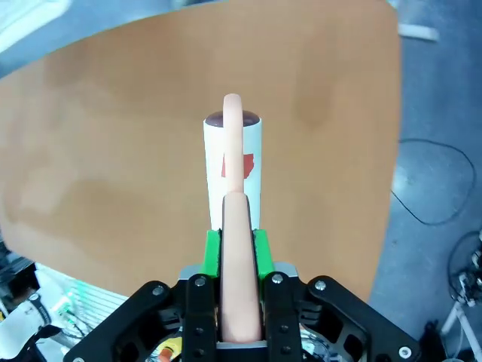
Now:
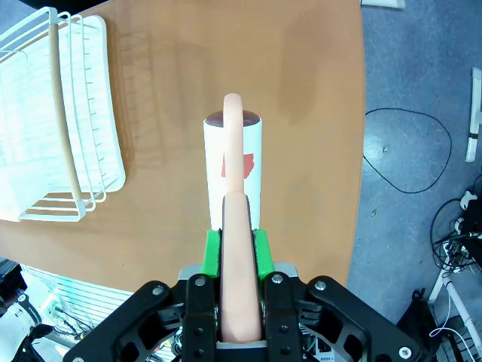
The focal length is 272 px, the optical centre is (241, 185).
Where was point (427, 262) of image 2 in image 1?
[442, 294]
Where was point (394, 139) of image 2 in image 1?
[419, 169]
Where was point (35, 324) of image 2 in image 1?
[44, 324]
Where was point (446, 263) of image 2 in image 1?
[461, 295]
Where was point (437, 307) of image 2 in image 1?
[449, 339]
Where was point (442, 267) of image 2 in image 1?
[457, 299]
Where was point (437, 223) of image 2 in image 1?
[456, 255]
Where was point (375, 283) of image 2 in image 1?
[389, 313]
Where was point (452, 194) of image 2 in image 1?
[471, 227]
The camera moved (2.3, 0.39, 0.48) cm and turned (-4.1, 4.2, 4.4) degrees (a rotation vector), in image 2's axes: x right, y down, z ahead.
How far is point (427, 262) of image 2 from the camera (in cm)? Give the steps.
In image 1: (442, 294)
Lens distortion: too large to triangulate
Depth by eye ≈ 137.3 cm
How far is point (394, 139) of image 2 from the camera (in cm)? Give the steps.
In image 1: (419, 169)
Lens distortion: too large to triangulate
Depth by eye ≈ 115.7 cm
